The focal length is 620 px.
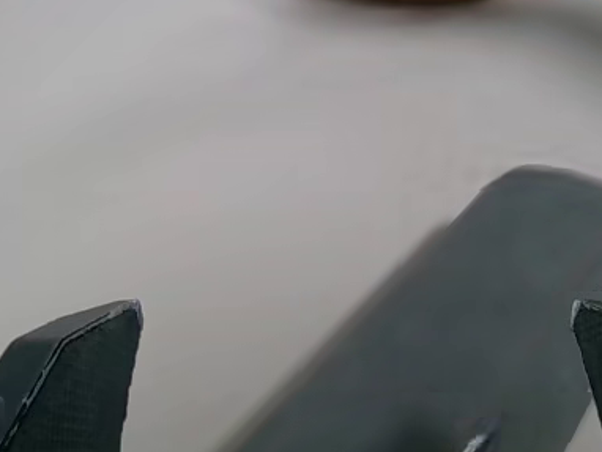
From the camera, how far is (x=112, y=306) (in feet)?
0.310

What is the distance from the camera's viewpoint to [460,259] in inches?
7.19

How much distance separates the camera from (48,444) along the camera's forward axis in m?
0.066

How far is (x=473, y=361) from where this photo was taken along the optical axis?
144mm

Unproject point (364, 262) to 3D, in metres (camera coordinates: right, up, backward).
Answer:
(0.022, -0.013, -0.216)

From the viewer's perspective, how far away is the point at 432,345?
0.150 meters

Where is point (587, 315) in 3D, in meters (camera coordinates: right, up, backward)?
(0.046, -0.014, -0.099)

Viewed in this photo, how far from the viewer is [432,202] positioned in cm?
24.2

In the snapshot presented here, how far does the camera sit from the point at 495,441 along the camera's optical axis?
0.414 ft

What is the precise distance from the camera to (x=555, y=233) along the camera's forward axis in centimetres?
19.5

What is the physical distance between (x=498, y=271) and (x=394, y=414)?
0.202ft

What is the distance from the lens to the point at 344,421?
135 millimetres

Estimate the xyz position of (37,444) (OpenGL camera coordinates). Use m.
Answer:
(-0.028, -0.023, -0.064)
